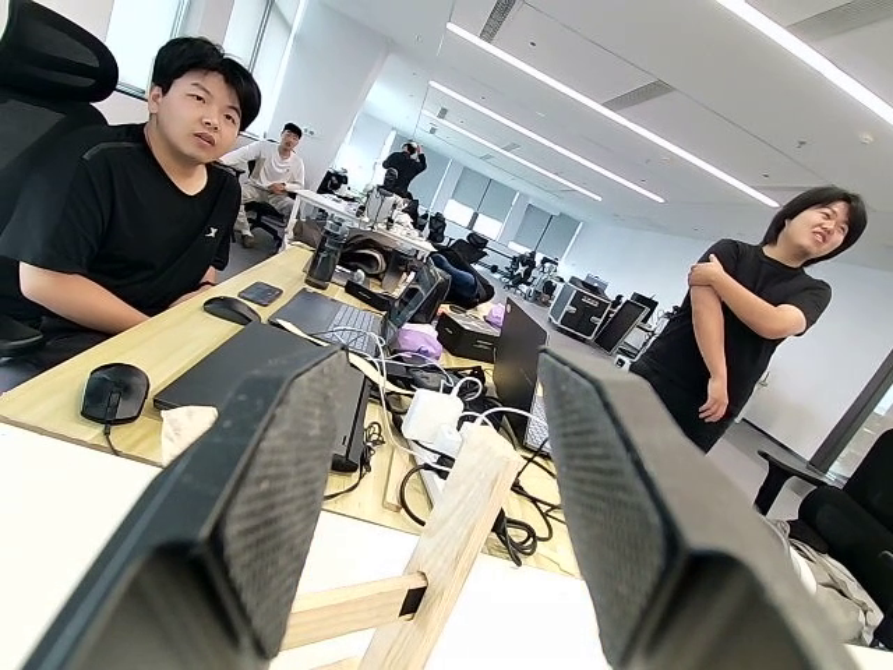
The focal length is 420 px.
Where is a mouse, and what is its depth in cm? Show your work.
Position in the image: (228, 307)
Opposite edges: (206, 301), (259, 318)
Span in pixels = sqrt((259 - 206)**2 + (318 - 301)**2) = 56 px
True span ~ 10.8 cm
Distance = focal length * true span / span in pixels = 420 * 10.8 / 56 = 81.0 cm
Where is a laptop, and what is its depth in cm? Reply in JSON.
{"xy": [324, 317], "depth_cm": 106.6}
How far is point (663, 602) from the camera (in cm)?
5.3
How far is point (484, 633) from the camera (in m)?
0.416
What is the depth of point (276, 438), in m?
0.065
